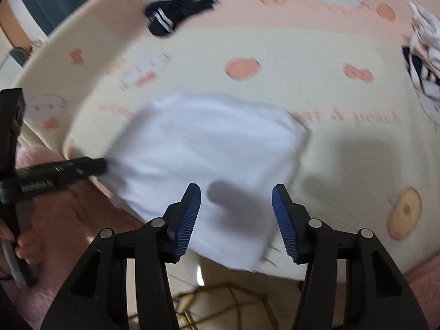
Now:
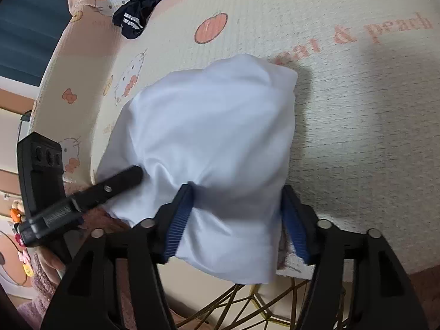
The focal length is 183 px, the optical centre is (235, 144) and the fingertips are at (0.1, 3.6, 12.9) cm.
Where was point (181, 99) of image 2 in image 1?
[216, 118]
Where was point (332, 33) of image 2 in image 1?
[330, 111]
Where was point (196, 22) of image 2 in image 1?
[230, 55]
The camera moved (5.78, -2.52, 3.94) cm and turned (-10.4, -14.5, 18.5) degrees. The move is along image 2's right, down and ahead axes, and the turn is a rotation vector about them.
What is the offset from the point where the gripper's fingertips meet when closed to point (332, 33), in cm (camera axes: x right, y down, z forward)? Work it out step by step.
Same point in image 1: (330, 111)
Lens distortion: too large to triangulate
Depth by eye ≈ 11.2 cm
Right of the camera ≈ 7.8 cm
Down from the camera ≈ -9.0 cm
From the fingertips = (right, down, depth) - fingertips = (7.8, -9.0, 11.2) - (0.1, 3.6, 12.9) = (7.7, -12.6, -1.7) cm
Is that point where the fingertips would close? no
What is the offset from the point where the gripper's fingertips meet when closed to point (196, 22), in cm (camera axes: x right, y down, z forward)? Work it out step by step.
Same point in image 1: (230, 55)
Lens distortion: too large to triangulate
Depth by eye ≈ 21.1 cm
Right of the camera ≈ -5.4 cm
Down from the camera ≈ -17.3 cm
From the fingertips = (right, down, depth) - fingertips = (-5.4, -17.3, 21.1) - (0.1, 3.6, 12.9) = (-5.5, -20.9, 8.2) cm
Is that point where the fingertips would close? no
